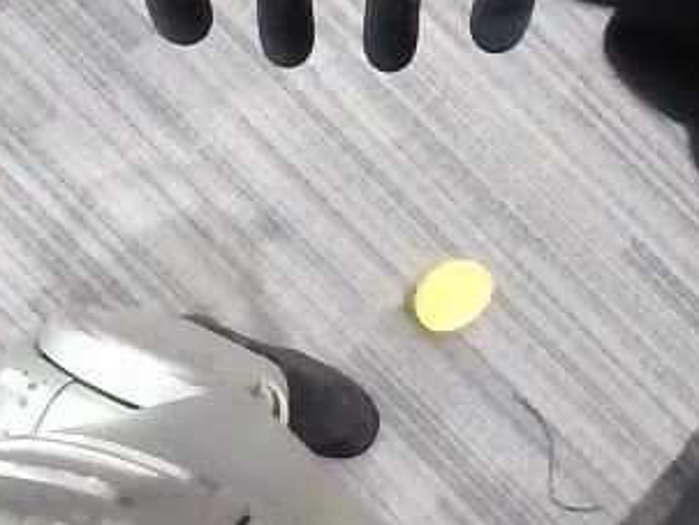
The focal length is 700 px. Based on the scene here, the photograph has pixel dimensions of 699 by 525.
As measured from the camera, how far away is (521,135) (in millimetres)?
617

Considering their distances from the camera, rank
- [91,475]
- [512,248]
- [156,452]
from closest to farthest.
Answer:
[91,475] → [156,452] → [512,248]

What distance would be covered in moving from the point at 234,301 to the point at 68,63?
0.238 metres

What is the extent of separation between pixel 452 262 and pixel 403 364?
0.095m

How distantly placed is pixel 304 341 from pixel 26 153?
26.7 centimetres

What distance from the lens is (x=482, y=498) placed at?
0.577m

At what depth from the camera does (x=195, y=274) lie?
56.9 centimetres

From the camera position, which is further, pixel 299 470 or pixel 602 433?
pixel 602 433

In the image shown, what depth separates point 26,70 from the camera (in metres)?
0.566

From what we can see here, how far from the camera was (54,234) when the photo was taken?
1.833 feet

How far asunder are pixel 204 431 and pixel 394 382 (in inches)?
14.03

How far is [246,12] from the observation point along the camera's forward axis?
1.948ft

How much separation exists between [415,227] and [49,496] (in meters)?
0.473

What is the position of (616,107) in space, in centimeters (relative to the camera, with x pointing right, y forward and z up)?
(24.5, 63.1, 14.2)

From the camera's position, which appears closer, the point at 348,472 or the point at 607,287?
the point at 348,472

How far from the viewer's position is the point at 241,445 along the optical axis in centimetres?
23.5

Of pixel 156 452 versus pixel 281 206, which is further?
pixel 281 206

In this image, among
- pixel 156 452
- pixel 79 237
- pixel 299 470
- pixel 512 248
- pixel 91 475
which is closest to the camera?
pixel 91 475

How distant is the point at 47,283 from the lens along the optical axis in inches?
21.82

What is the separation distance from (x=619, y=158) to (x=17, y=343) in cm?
52.7

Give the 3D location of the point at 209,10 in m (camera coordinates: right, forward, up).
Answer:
(-0.033, 0.162, 0.059)

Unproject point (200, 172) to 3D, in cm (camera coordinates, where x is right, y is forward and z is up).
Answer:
(-12.2, 57.7, 7.5)

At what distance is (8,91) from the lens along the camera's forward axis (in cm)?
56.3
